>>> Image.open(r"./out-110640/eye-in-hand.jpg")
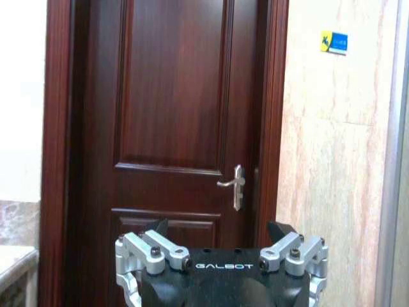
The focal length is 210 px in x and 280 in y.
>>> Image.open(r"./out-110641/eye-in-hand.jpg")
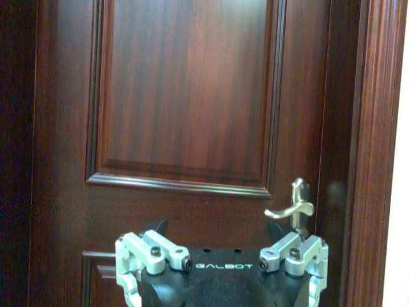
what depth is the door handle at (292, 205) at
47.7 cm
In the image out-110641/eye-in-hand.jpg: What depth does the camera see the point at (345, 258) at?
42.6 cm
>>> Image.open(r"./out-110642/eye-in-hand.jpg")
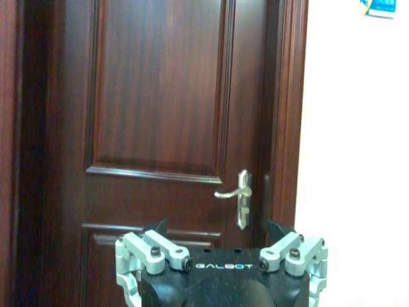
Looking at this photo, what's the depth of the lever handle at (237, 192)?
64.9 cm
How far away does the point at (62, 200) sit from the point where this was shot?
64.7 cm
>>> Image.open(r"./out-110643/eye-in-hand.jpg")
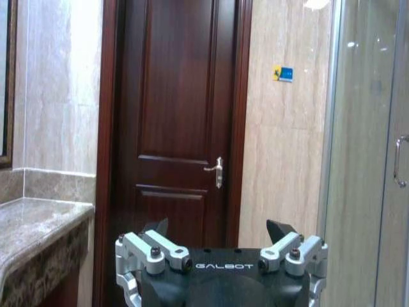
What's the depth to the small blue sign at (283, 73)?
125.4 cm
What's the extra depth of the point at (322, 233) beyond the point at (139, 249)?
109.2 cm
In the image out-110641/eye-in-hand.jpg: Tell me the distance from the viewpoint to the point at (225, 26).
50.1 cm
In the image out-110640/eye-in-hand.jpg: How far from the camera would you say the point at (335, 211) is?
86.3 cm
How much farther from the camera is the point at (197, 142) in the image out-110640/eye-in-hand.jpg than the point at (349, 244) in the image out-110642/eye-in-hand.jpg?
23.9 cm
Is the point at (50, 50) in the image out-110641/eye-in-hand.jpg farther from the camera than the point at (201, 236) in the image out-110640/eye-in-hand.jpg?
no
